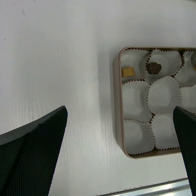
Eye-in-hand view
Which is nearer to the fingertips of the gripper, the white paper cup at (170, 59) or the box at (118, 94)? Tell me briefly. The nearer one: the box.
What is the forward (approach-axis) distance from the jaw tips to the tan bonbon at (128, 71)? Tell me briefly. Looks like 14.2 centimeters.
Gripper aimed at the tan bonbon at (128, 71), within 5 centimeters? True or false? False.
